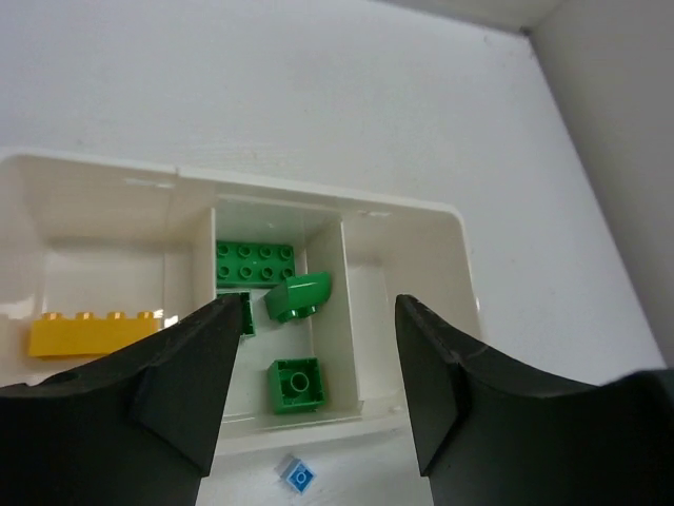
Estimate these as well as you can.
- If you nudge a selection box from the green brick at (296, 384) to the yellow brick at (57, 336) on this image using arrow keys, do you press right or left?
= left
- From the camera's view, which of right or left makes the statement 'the green brick at (296, 384) lies to the ___ of the yellow brick at (57, 336)' untrue?
= left
- Which of the yellow brick at (57, 336) or the tiny blue brick at (298, 474) sits with a smaller gap to the image's lower border?
= the tiny blue brick
- With y growing downward, would a filter keeping objects whose y is greater than the y of the tiny blue brick at (298, 474) keep the green brick at (296, 384)?
= no
